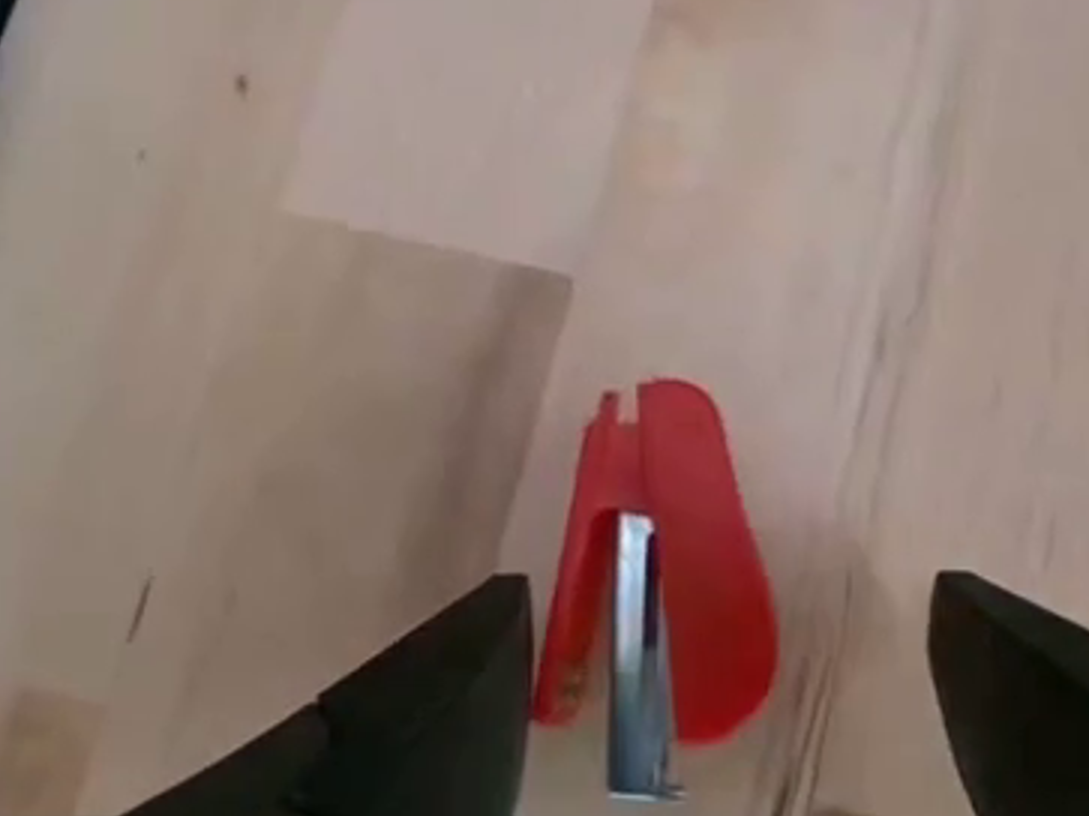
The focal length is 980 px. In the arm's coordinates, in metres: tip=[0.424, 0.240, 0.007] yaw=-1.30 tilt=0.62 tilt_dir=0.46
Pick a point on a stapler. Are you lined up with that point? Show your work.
Stapler: pixel (658, 595)
Going straight down, the gripper lands at: (748, 611)
Offset right in the image ≈ -0.009 m
Offset up in the image ≈ 0.001 m
Image right, in the arm's axes = (cos(yaw), sin(yaw)) = (cos(-1.30), sin(-1.30)) = (0.267, -0.964)
Image up, in the arm's axes = (-sin(yaw), cos(yaw)) = (0.964, 0.267)
Move = offset right × image right + offset up × image up = -0.009 × (0.267, -0.964) + 0.001 × (0.964, 0.267) = (-0.001, 0.009) m
New position = tip + move = (0.424, 0.240) + (-0.001, 0.009) = (0.423, 0.249) m
Distance to move = √((-0.001)² + 0.009²) = 0.009 m
Lined up (within 0.02 m)? 0.009 < 0.02, so yes
